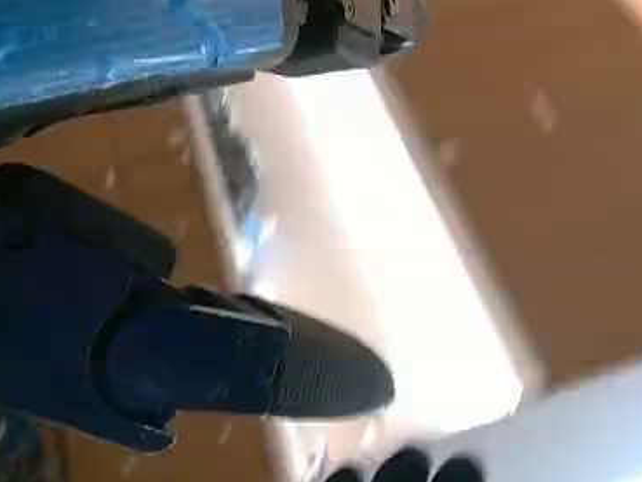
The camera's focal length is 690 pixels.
Do you think the point at column 477, row 251 or the point at column 13, row 465 is closer to the camera?
A: the point at column 477, row 251
B: the point at column 13, row 465
B: the point at column 13, row 465
Report the point-to-point distance between the point at column 477, row 251 and the point at column 260, row 213.
A: 2.4 m
B: 1.5 m
C: 0.6 m
D: 1.0 m
C: 0.6 m
distance camera the point at column 112, row 162
A: 4.3 m
B: 2.0 m
B: 2.0 m
